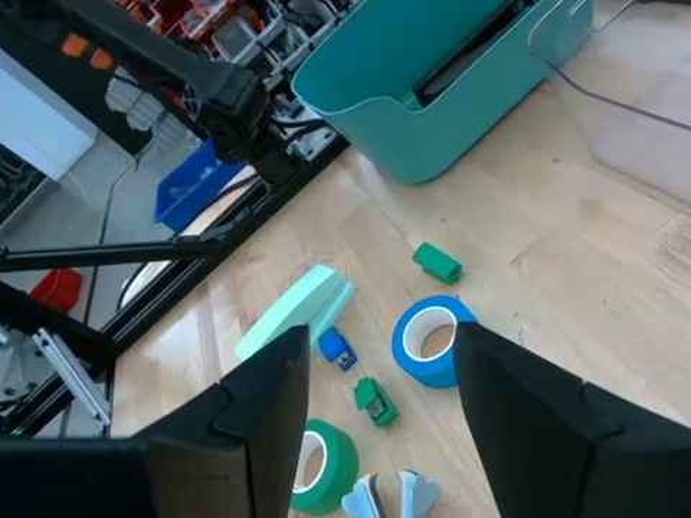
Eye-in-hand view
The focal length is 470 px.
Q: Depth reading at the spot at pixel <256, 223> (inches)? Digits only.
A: 24.2
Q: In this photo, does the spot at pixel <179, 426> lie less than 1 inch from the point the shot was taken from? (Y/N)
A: N
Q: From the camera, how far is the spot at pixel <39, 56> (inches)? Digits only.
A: 135.3
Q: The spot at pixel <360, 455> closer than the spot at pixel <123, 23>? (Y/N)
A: Y
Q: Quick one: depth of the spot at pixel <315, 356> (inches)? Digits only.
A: 16.5
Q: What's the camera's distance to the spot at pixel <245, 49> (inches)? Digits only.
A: 82.5
